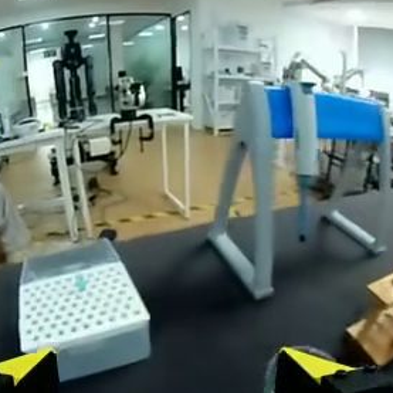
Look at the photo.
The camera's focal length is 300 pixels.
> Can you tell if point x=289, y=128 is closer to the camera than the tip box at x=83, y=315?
Nope.
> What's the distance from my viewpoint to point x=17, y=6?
3.710 m.
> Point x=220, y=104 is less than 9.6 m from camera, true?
Yep.
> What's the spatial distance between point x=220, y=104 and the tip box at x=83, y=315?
4.677 m.
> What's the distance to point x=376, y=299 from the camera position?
0.275 m.
